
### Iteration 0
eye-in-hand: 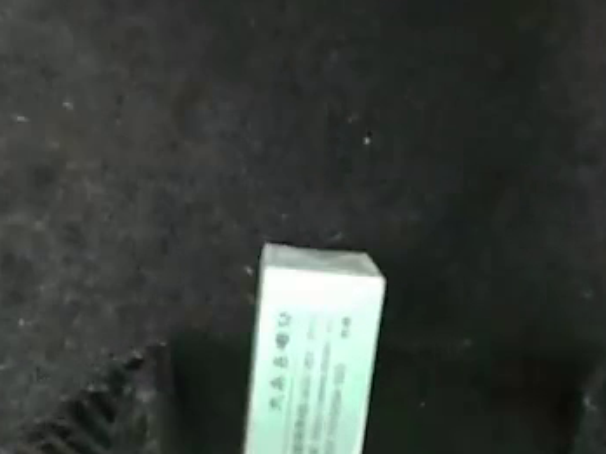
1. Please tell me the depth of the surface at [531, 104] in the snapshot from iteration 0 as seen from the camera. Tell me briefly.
The surface at [531, 104] in the snapshot from iteration 0 sits about 124 millimetres away.

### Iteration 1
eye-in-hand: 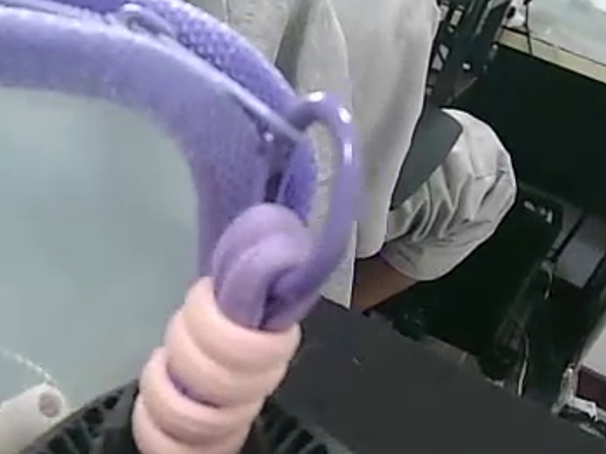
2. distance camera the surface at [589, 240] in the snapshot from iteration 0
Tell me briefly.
Depth: 128 millimetres.
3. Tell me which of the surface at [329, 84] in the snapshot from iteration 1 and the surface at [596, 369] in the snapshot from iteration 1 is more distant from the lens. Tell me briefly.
The surface at [596, 369] in the snapshot from iteration 1 is further away.
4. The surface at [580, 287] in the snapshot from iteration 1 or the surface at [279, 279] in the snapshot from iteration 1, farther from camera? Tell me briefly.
The surface at [580, 287] in the snapshot from iteration 1, it's more distant.
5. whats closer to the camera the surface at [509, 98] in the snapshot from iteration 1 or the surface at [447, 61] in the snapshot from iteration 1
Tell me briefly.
Closer: the surface at [447, 61] in the snapshot from iteration 1
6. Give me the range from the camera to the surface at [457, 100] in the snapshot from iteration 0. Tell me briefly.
123 millimetres from the camera.
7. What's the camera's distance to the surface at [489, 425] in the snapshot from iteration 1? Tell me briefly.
I'd estimate 374 millimetres.
